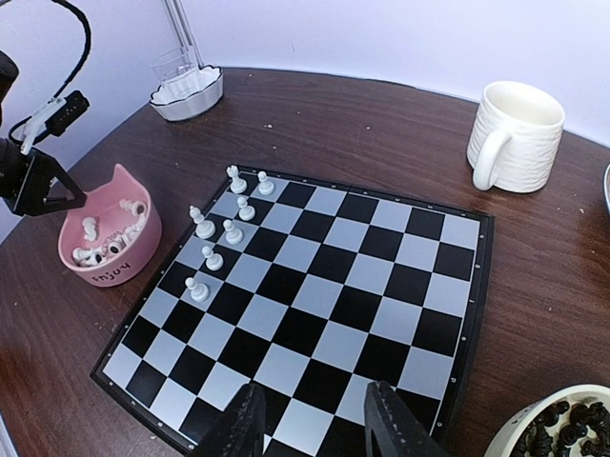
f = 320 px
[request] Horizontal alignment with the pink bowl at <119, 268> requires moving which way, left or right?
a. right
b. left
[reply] b
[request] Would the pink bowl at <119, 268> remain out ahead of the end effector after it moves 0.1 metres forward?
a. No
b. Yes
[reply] b
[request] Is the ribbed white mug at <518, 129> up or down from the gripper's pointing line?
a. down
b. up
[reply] b
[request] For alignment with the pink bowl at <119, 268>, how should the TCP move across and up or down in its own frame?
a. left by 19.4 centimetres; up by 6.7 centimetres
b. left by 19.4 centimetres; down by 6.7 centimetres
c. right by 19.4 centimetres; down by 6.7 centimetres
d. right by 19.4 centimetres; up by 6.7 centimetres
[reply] b
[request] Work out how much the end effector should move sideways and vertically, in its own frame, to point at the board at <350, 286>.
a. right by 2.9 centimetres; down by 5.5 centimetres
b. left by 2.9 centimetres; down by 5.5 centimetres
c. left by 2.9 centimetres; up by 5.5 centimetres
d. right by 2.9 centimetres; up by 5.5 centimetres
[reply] a
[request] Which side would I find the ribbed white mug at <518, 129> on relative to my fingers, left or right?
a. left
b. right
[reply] b
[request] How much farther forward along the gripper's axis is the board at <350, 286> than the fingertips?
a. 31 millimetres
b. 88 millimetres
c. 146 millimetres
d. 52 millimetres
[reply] c
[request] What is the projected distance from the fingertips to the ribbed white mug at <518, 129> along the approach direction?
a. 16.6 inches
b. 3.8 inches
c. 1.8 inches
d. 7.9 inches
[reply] d
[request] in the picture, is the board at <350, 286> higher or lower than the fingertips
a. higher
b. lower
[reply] a
